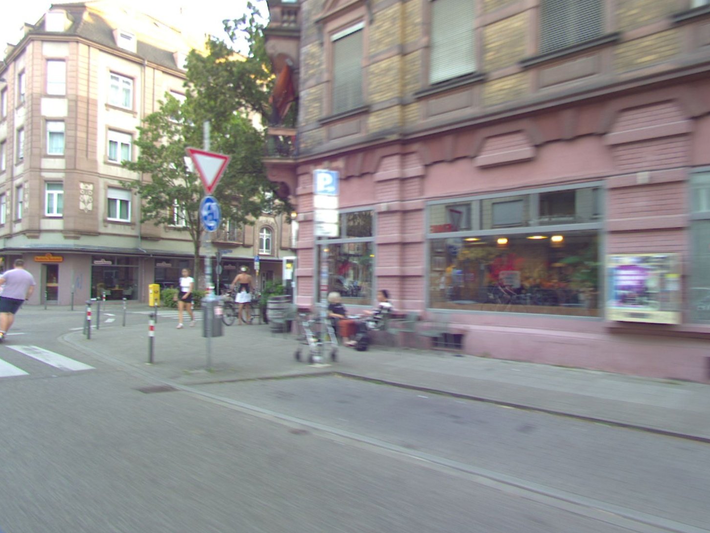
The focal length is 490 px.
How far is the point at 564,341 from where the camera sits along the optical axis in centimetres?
822

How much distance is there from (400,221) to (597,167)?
4040mm

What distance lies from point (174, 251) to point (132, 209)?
3.76 meters

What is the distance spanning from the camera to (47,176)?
29.1 m

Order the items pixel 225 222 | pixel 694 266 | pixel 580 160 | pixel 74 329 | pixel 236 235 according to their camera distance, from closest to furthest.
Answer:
pixel 694 266 → pixel 580 160 → pixel 74 329 → pixel 225 222 → pixel 236 235

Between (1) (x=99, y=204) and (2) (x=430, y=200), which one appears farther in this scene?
(1) (x=99, y=204)

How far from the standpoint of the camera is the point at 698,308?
7060mm

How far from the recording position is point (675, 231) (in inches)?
286

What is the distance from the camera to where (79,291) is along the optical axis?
29118 mm

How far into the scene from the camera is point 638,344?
24.4ft

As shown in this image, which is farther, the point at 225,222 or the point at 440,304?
the point at 225,222

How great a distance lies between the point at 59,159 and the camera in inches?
1147

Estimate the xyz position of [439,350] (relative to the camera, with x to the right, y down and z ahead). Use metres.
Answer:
(1.72, 1.65, 9.91)

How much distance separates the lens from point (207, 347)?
11.0m

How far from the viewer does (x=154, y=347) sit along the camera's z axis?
11.2m

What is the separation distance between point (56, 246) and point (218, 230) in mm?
11270

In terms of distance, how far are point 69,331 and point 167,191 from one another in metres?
13.6

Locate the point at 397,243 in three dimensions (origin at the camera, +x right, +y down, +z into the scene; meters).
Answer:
(0.93, -0.48, 10.65)

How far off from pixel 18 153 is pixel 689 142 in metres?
36.1

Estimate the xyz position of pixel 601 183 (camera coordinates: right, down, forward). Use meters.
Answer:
(4.03, -1.32, 7.98)

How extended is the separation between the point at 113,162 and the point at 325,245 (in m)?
24.4

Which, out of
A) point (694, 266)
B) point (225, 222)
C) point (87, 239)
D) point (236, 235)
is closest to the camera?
point (694, 266)

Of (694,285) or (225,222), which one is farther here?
(225,222)
